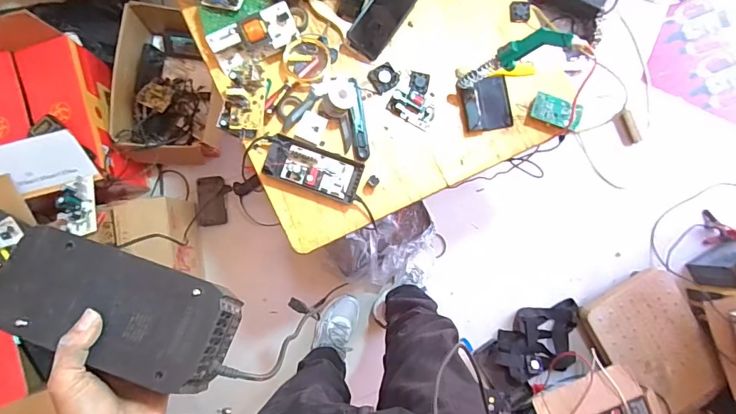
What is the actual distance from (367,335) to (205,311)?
1042 millimetres

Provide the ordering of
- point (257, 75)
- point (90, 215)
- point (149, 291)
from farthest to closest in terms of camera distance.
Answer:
point (90, 215) > point (257, 75) > point (149, 291)

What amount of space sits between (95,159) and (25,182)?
154 mm

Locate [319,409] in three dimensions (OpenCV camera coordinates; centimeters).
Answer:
(-6.2, 25.7, 55.0)

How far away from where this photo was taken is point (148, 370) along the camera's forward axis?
0.38m

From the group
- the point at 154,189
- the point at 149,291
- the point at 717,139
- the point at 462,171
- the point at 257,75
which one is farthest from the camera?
the point at 717,139

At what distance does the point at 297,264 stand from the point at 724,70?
1.54m

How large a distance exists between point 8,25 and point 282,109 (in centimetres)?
78.5

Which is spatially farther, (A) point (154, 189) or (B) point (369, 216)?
(A) point (154, 189)

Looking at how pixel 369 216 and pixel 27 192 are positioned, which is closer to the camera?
pixel 369 216

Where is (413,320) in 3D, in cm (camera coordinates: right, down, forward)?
(9.3, 23.1, 88.3)

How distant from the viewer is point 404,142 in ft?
2.82

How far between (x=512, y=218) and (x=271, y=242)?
0.76 m

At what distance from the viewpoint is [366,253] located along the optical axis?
126.7 cm

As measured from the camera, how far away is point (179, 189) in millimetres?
1349

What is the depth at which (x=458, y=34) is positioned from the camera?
0.89 meters

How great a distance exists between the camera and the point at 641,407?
1.20 metres

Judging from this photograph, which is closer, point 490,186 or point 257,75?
point 257,75

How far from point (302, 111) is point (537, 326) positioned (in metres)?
1.02

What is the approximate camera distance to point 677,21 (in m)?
1.45

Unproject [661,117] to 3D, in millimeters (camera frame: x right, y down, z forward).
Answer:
(967, -294, 1430)

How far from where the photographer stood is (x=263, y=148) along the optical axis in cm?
83.6

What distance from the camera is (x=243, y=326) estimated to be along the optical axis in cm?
133.5
